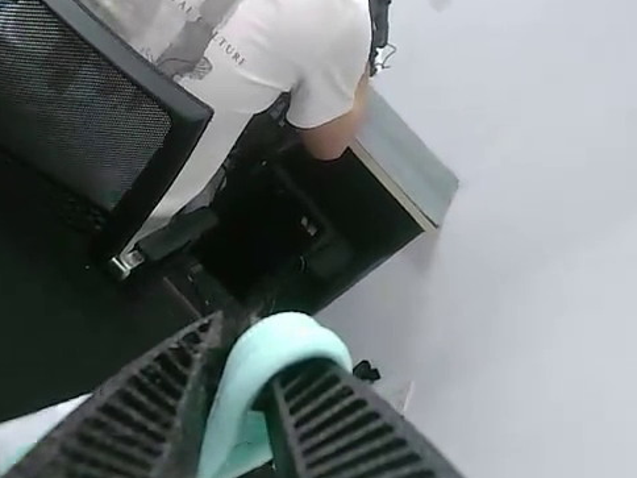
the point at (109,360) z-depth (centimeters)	52.4
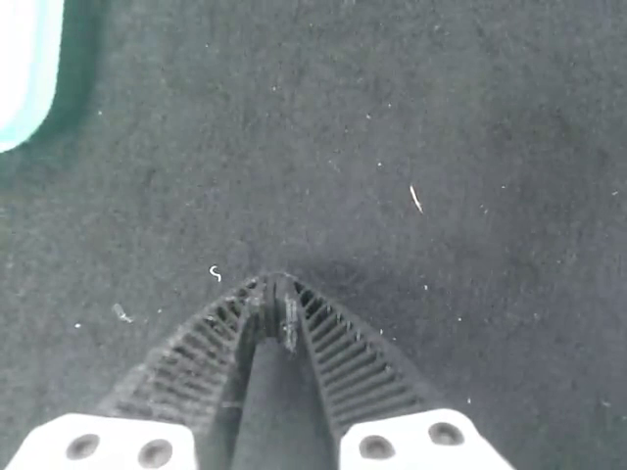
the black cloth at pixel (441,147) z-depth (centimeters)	15.2
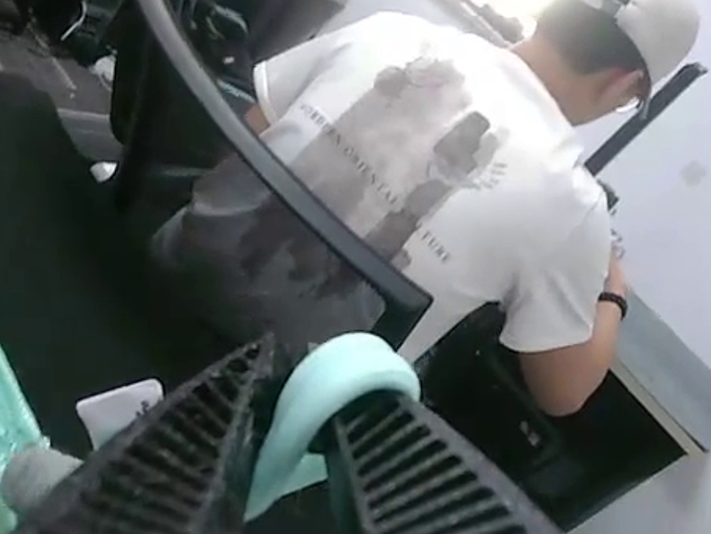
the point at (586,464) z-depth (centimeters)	173.0
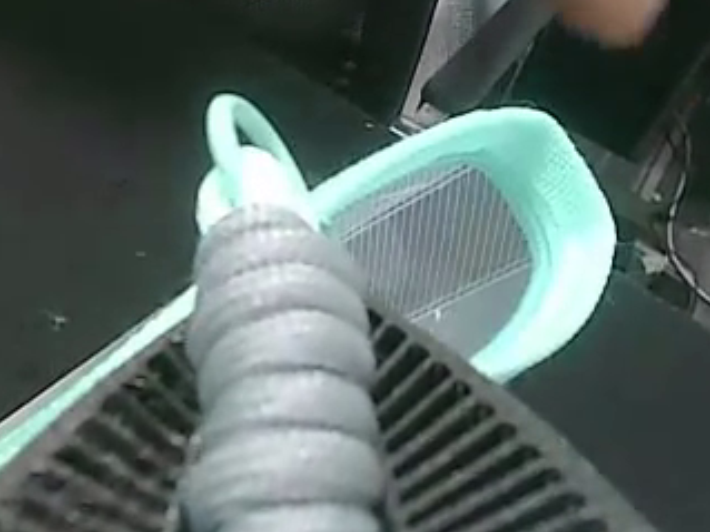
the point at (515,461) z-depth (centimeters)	9.9
